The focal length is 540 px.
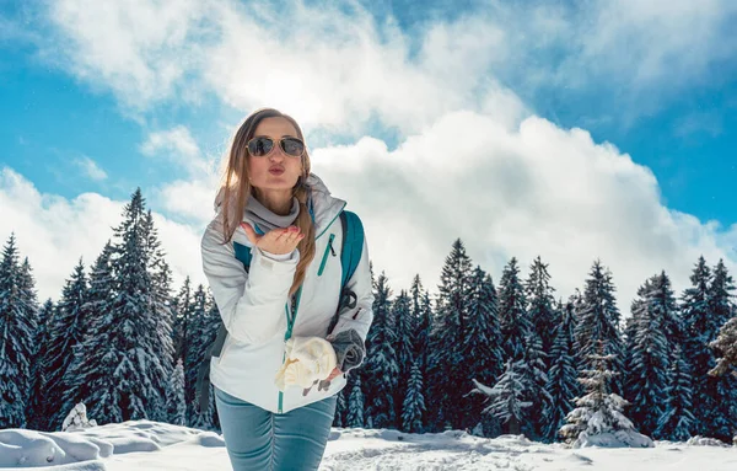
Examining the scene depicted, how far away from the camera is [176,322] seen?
159 ft

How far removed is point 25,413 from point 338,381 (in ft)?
119

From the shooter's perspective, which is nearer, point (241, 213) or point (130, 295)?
point (241, 213)

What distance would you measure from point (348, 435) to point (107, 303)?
16.2m

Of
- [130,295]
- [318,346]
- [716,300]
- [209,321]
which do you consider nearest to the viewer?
[318,346]

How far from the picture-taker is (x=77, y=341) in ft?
98.5

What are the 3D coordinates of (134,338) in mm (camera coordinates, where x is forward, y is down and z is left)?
(25797, 4896, 11103)

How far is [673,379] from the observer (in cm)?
2969

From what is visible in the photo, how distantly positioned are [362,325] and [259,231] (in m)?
0.59

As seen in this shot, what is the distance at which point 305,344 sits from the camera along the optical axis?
2057 millimetres

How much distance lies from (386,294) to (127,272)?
58.3 feet

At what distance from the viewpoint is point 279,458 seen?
2.27m

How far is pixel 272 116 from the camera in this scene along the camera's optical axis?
2525 millimetres

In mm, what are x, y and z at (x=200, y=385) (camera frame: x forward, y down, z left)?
(2578, 711, 795)

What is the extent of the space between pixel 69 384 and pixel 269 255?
94.6 feet

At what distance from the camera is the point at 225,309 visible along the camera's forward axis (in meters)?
2.10

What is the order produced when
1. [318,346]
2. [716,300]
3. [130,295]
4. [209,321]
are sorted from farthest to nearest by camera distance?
1. [209,321]
2. [716,300]
3. [130,295]
4. [318,346]

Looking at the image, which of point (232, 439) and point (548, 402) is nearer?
point (232, 439)

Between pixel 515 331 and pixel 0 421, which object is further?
pixel 515 331

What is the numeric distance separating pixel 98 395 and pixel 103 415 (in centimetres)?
89

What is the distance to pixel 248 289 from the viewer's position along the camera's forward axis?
1.97 m

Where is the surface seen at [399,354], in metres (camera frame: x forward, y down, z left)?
(39.72, 8.70, -2.29)

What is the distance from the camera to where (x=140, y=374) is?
2514 cm
